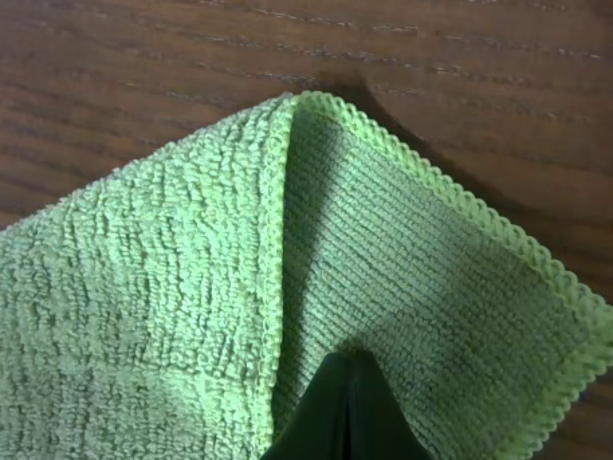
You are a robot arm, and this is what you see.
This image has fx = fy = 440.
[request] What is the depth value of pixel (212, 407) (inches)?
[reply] approximately 4.2 inches
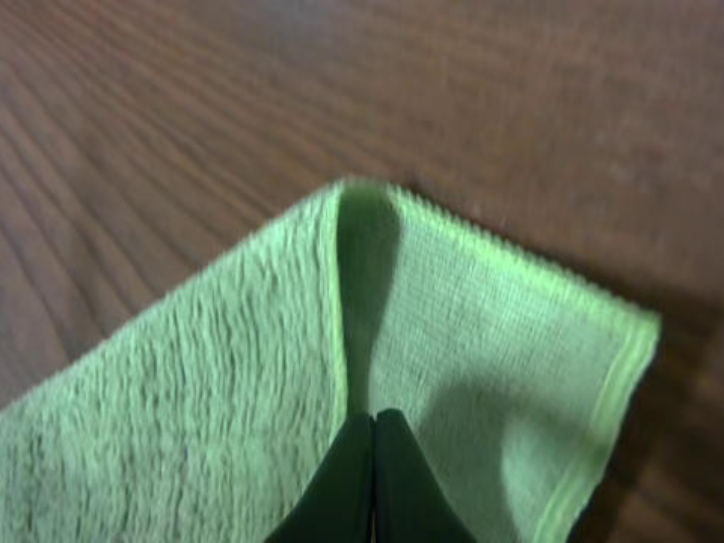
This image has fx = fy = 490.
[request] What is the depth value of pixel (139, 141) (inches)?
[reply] approximately 6.9 inches
